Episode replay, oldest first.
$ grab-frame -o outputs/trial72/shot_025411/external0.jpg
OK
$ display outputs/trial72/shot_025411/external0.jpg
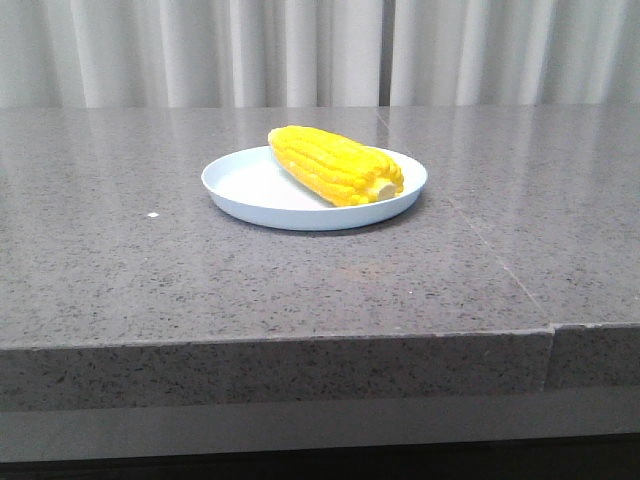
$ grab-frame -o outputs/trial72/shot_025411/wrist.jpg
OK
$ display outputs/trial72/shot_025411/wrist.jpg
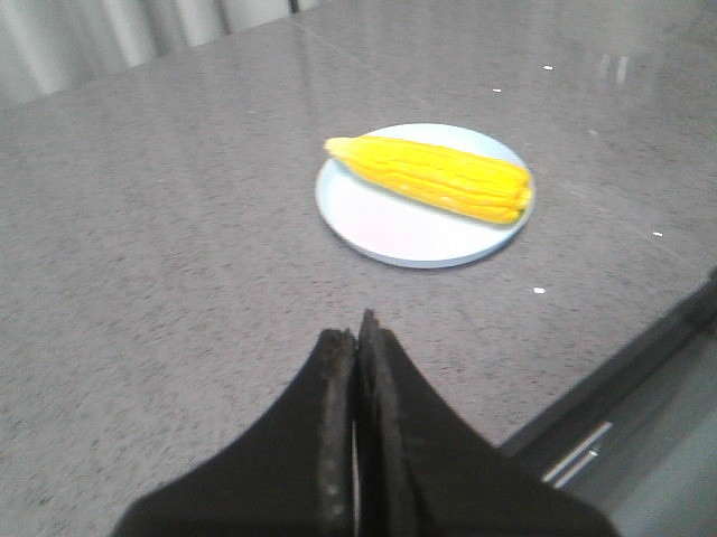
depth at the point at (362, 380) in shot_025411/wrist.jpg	112 mm.
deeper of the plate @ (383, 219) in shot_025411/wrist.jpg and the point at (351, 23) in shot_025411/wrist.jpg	The point at (351, 23) in shot_025411/wrist.jpg.
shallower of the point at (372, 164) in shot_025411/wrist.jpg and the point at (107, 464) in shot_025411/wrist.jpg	The point at (107, 464) in shot_025411/wrist.jpg.
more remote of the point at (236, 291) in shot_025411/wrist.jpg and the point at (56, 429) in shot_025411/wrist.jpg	The point at (236, 291) in shot_025411/wrist.jpg.
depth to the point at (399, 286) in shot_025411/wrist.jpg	413 mm.
